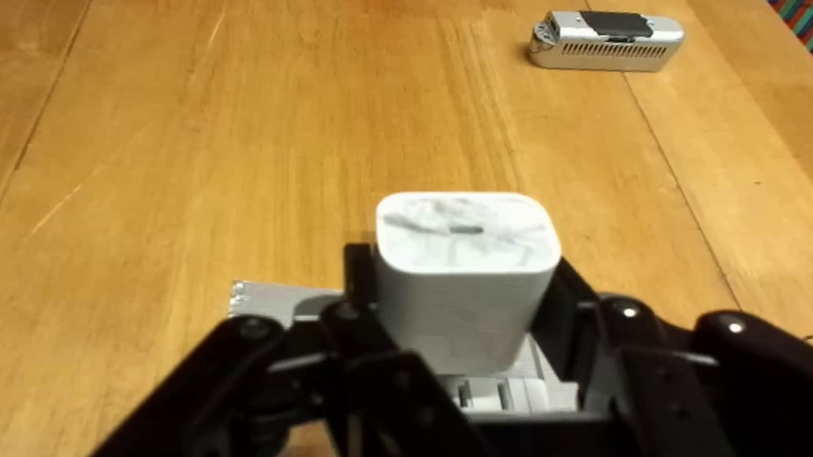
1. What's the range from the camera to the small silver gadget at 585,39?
0.325 m
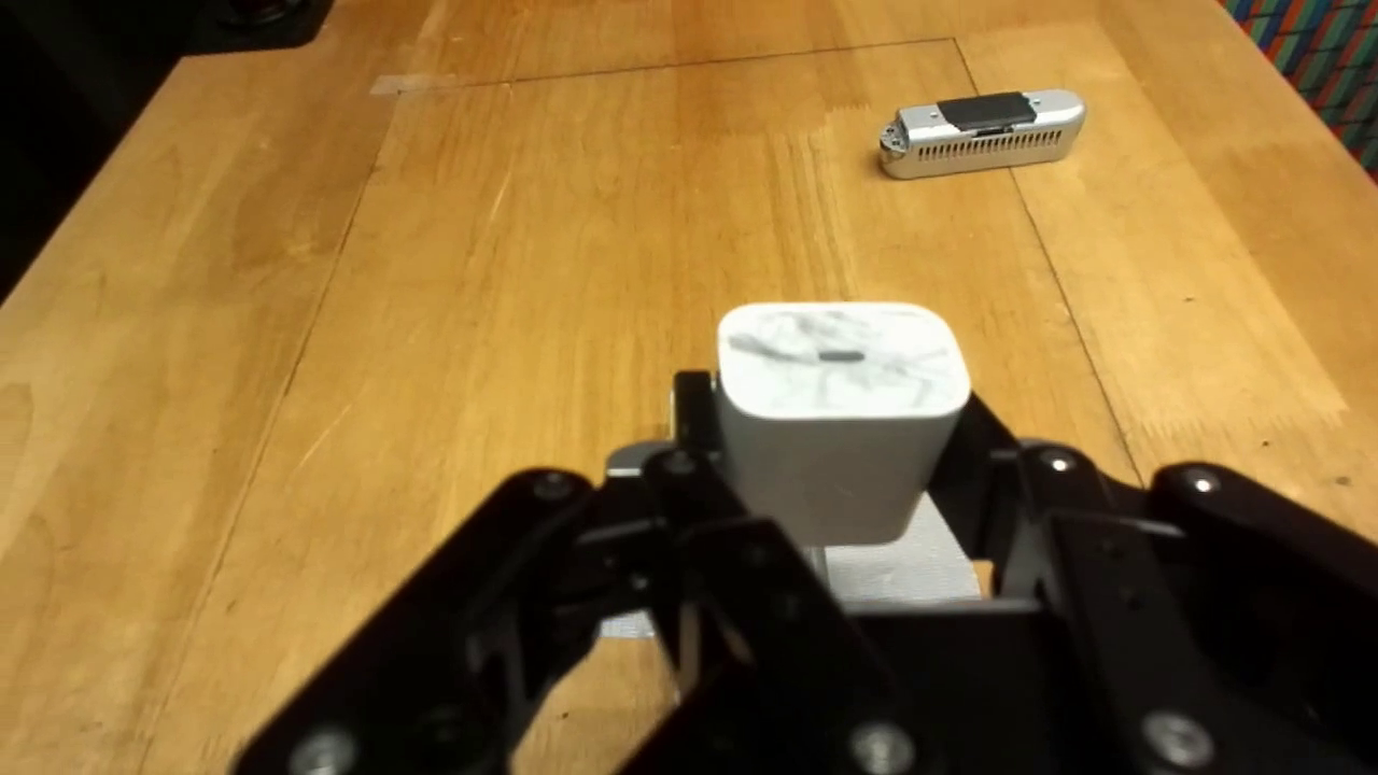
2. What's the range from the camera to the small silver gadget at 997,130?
0.345 m
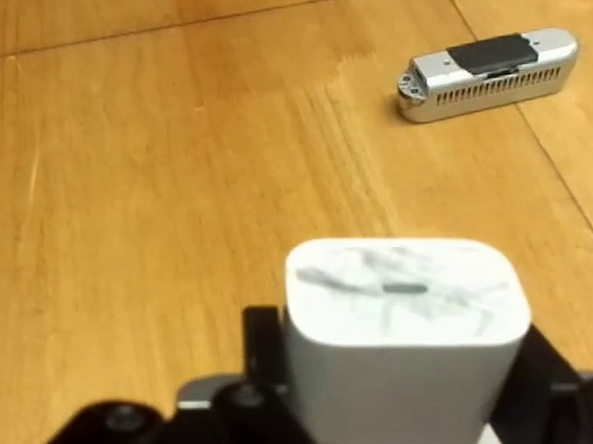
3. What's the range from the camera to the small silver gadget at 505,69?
0.361 m
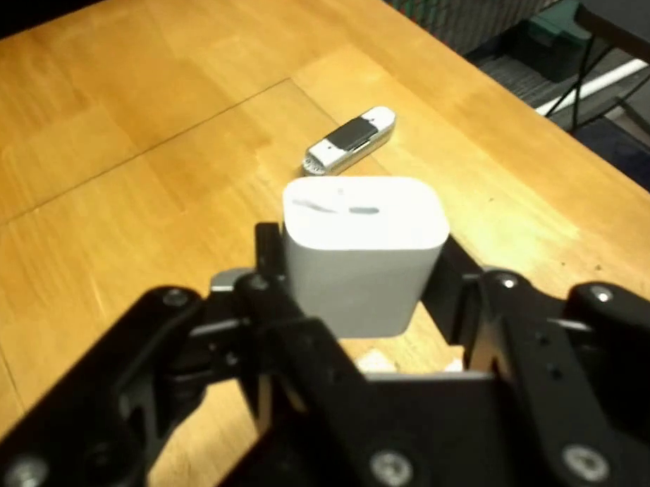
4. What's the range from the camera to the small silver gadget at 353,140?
0.399 m
